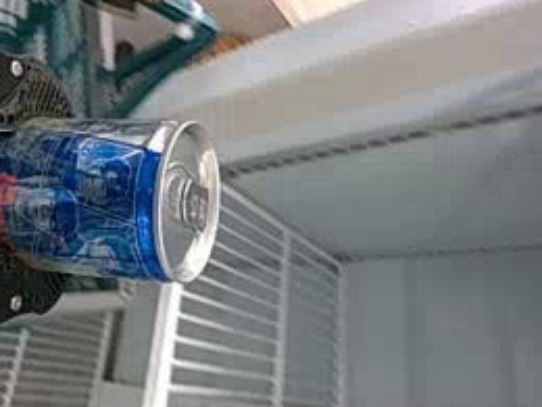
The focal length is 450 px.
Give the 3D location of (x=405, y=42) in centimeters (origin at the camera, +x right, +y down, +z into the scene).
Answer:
(7.1, -8.7, 25.0)

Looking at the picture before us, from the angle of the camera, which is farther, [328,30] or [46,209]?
[328,30]

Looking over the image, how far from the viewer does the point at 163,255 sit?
0.400 ft

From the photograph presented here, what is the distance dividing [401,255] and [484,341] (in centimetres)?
12.8

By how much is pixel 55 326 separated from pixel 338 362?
472mm

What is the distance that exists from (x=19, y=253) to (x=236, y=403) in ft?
1.923

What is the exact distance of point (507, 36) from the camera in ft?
0.794

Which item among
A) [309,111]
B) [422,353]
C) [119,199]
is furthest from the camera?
[422,353]

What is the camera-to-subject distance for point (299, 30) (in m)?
0.287

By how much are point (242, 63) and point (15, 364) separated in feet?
2.073

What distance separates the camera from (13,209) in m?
0.126

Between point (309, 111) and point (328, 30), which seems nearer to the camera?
point (328, 30)

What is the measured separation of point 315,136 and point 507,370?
1.220 ft

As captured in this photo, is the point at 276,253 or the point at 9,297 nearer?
the point at 9,297

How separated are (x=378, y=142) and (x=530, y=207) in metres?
0.184

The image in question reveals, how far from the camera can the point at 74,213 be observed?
0.400ft

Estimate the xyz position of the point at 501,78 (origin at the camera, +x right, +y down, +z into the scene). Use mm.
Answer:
(129, -71, 271)

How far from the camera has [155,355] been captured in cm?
31.2

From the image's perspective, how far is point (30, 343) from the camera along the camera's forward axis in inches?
27.39

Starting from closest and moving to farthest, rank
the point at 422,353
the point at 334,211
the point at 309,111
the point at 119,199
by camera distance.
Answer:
the point at 119,199
the point at 309,111
the point at 334,211
the point at 422,353

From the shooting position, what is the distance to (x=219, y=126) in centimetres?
33.5

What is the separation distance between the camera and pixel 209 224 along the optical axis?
5.99 inches

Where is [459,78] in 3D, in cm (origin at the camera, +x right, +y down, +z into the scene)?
(10.7, -7.2, 27.2)
